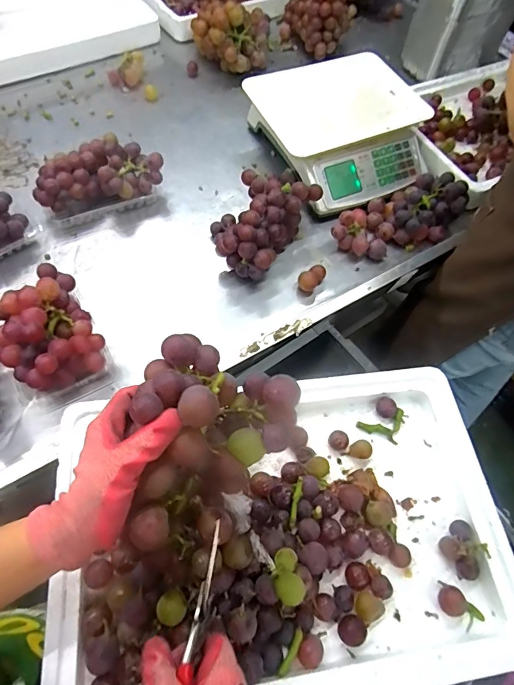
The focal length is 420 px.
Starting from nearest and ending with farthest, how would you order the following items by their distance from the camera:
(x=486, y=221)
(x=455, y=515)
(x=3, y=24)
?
(x=455, y=515)
(x=486, y=221)
(x=3, y=24)

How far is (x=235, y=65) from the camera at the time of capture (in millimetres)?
851

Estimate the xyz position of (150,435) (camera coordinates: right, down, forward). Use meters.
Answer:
(-0.076, 0.066, 0.298)

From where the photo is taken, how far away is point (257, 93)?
2.293 feet

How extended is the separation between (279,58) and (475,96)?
422mm

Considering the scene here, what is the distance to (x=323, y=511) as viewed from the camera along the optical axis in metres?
0.433

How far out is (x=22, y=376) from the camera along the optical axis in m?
0.498

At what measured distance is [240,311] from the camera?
2.069 feet

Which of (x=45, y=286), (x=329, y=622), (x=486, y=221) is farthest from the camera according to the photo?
(x=486, y=221)

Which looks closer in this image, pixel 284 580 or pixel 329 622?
pixel 284 580

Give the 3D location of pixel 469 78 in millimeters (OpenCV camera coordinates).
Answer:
(434, -541, 856)

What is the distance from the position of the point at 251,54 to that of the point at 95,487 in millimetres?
909

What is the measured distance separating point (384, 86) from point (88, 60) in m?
0.626

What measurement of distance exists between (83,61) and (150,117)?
22.7 centimetres

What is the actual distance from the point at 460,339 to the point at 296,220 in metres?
0.329

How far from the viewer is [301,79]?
0.740m

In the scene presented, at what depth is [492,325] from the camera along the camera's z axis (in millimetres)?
640

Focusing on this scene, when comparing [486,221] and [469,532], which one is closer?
[469,532]

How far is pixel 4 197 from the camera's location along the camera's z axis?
0.645 m

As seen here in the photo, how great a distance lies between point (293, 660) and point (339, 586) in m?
0.076

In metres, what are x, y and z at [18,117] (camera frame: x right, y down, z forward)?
(-0.474, -0.447, 0.832)

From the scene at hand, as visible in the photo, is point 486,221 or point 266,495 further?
point 486,221

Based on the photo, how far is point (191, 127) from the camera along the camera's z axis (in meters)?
0.821
